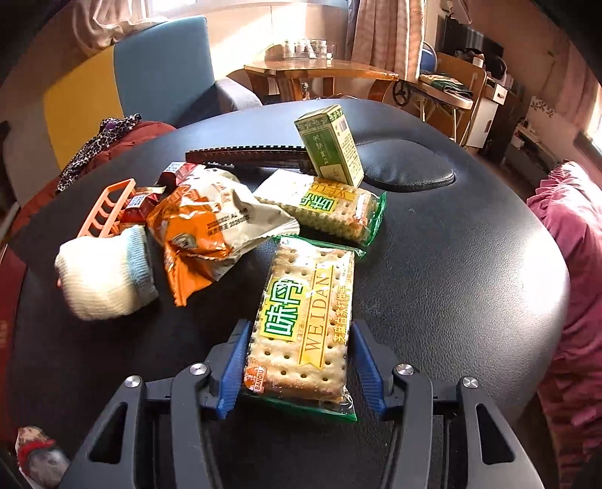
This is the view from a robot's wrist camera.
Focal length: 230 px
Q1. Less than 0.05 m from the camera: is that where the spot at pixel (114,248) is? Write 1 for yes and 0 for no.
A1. 0

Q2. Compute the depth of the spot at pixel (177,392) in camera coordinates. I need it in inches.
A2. 2.4 in.

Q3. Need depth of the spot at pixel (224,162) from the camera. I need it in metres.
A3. 0.226 m.

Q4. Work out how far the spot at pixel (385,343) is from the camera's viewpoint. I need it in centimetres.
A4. 12.5 cm.

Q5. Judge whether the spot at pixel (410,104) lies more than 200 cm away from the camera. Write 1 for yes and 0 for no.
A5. 0

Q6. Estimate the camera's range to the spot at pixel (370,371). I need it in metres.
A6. 0.081 m.

